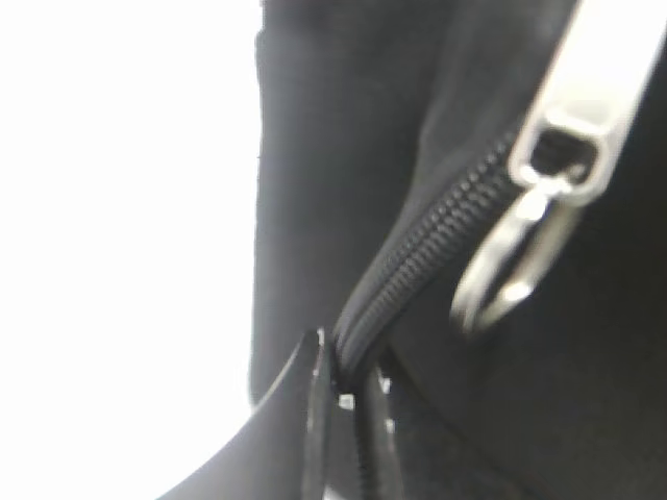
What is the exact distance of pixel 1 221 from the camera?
243 millimetres

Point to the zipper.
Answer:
(568, 145)

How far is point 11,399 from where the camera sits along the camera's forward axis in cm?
17.8

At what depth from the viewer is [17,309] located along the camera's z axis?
0.675 ft

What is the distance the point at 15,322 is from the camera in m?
0.20

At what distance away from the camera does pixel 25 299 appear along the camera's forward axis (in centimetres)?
20.9

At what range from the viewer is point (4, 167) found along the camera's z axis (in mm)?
273
